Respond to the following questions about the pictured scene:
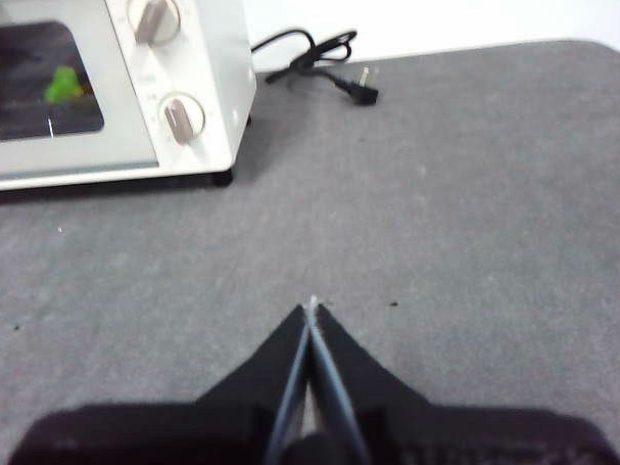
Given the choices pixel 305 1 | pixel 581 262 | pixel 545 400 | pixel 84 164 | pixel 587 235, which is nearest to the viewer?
pixel 545 400

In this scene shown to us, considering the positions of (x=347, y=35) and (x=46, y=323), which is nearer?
(x=46, y=323)

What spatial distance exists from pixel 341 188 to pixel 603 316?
0.716 feet

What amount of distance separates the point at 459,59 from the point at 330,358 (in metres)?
0.673

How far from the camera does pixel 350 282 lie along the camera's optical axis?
308 mm

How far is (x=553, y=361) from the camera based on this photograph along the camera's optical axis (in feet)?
0.801

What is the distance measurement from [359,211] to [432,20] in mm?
444

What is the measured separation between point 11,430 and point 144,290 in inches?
4.32

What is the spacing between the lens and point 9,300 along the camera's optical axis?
326 millimetres

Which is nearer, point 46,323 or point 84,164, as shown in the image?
point 46,323

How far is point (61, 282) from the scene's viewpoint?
1.109 ft

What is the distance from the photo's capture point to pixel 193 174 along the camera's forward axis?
45.5cm

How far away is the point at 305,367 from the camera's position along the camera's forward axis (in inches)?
4.52

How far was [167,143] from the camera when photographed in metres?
0.383

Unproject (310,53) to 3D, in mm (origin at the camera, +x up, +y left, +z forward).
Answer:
(257, 0, 660)

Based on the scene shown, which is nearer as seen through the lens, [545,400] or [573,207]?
[545,400]

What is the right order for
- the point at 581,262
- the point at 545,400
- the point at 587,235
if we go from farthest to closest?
the point at 587,235
the point at 581,262
the point at 545,400

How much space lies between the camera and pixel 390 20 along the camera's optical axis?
2.223ft

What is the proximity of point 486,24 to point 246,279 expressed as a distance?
1.913 ft

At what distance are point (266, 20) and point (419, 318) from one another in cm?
55.3

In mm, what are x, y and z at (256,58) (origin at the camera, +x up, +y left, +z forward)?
(268, 82, 709)

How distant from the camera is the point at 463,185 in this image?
0.393 m

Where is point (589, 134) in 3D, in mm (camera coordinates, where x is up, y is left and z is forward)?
(95, -270, 444)
